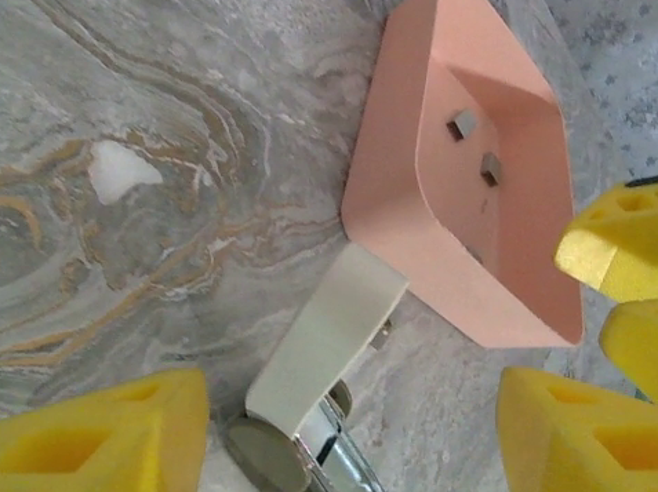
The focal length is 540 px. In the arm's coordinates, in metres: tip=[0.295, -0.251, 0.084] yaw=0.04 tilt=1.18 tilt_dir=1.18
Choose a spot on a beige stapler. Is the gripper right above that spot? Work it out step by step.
Beige stapler: pixel (319, 367)
Going straight down, the gripper lands at: (153, 438)
Gap right in the image ~ 0.009 m
Gap up in the image ~ 0.011 m
Image right, in the arm's axes = (cos(yaw), sin(yaw)) = (cos(0.04), sin(0.04)) = (0.999, 0.040)
Image up, in the arm's axes = (-sin(yaw), cos(yaw)) = (-0.040, 0.999)
Move = gap right * image right + gap up * image up = 0.009 * (0.999, 0.040) + 0.011 * (-0.040, 0.999) = (0.009, 0.011) m
Goal = tip + move = (0.295, -0.251) + (0.009, 0.011) = (0.304, -0.240) m
Length of the move = sqrt(0.009**2 + 0.011**2) = 0.014 m
Lined up (within 0.02 m)? 0.014 < 0.02, so yes
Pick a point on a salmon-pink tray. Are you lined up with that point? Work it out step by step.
Salmon-pink tray: pixel (421, 207)
Going straight down, the gripper lands at: (153, 438)
Gap right in the image ~ 0.061 m
Gap up in the image ~ 0.076 m
Image right, in the arm's axes = (cos(yaw), sin(yaw)) = (cos(0.04), sin(0.04)) = (0.999, 0.040)
Image up, in the arm's axes = (-sin(yaw), cos(yaw)) = (-0.040, 0.999)
Move = gap right * image right + gap up * image up = 0.061 * (0.999, 0.040) + 0.076 * (-0.040, 0.999) = (0.058, 0.078) m
Goal = tip + move = (0.295, -0.251) + (0.058, 0.078) = (0.353, -0.173) m
Length of the move = sqrt(0.058**2 + 0.078**2) = 0.097 m
Lined up (within 0.02 m)? 0.097 >= 0.02, so no
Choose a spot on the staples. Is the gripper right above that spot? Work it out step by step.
Staples: pixel (462, 123)
Going straight down, the gripper lands at: (153, 438)
Gap right in the image ~ 0.152 m
Gap up in the image ~ 0.184 m
Image right, in the arm's axes = (cos(yaw), sin(yaw)) = (cos(0.04), sin(0.04)) = (0.999, 0.040)
Image up, in the arm's axes = (-sin(yaw), cos(yaw)) = (-0.040, 0.999)
Move = gap right * image right + gap up * image up = 0.152 * (0.999, 0.040) + 0.184 * (-0.040, 0.999) = (0.144, 0.190) m
Goal = tip + move = (0.295, -0.251) + (0.144, 0.190) = (0.439, -0.061) m
Length of the move = sqrt(0.144**2 + 0.190**2) = 0.238 m
Lined up (within 0.02 m)? 0.238 >= 0.02, so no
